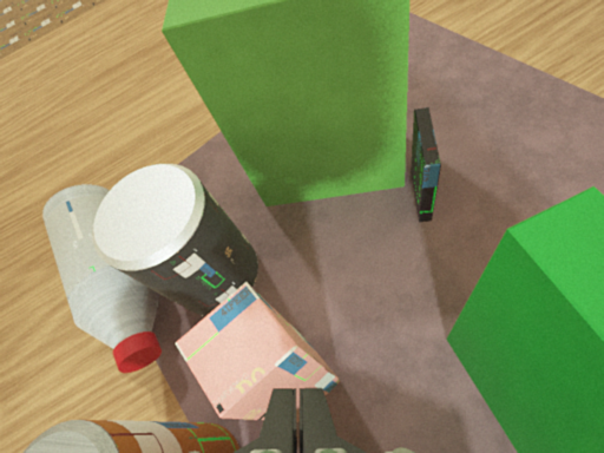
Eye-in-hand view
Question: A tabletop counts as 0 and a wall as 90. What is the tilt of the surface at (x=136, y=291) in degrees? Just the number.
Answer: 62

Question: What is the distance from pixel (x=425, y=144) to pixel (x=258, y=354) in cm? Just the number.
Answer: 17.1

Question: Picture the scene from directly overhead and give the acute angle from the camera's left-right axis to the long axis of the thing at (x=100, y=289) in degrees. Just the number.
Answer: 56

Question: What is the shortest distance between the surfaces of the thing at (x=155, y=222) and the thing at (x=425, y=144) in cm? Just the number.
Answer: 13.4

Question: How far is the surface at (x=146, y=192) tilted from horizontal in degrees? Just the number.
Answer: 0

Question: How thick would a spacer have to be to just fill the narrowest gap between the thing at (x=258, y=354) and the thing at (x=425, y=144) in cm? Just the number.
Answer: 12.8

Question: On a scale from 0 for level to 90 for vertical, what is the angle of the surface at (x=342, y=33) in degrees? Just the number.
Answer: 90

